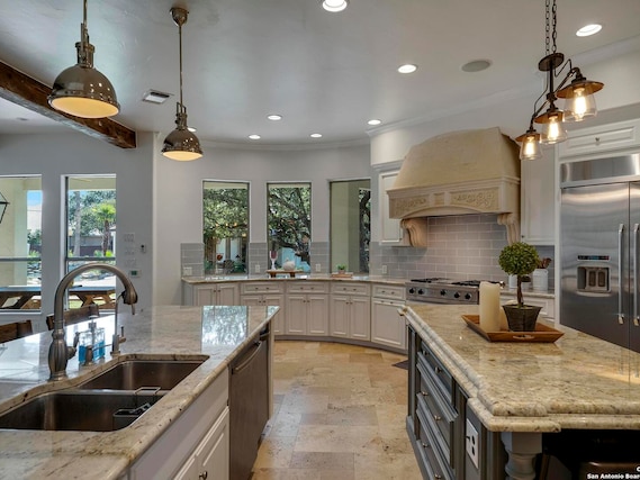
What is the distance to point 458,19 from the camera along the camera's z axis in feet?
8.75

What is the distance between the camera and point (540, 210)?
12.3 ft

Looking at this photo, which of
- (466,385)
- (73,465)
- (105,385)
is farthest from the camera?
(105,385)

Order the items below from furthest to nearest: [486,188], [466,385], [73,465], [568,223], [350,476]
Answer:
[486,188] > [568,223] > [350,476] > [466,385] > [73,465]

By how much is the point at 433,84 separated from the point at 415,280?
7.22ft

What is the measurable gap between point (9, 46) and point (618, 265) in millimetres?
4865

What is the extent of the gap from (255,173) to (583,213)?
14.8ft

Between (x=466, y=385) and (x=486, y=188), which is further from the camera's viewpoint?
(x=486, y=188)

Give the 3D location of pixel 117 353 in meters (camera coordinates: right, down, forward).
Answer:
(-0.93, 0.52, 1.81)

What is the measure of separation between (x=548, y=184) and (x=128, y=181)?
5064 millimetres

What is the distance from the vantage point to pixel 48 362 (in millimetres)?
1489

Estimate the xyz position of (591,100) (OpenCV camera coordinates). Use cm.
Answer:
(116, -60, 167)

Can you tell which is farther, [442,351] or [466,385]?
[442,351]

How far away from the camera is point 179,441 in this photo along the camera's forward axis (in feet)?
4.25

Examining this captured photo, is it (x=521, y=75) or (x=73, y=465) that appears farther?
(x=521, y=75)

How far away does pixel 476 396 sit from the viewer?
121 centimetres

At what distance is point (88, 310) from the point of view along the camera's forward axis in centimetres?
285

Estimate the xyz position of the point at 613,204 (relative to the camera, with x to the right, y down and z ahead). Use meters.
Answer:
(2.20, -0.27, 2.92)

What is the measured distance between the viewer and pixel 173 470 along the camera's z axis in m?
1.26

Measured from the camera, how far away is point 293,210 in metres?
6.35

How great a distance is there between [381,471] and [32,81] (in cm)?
434

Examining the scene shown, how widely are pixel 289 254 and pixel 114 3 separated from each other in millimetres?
4342

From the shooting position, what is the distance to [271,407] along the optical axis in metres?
2.98
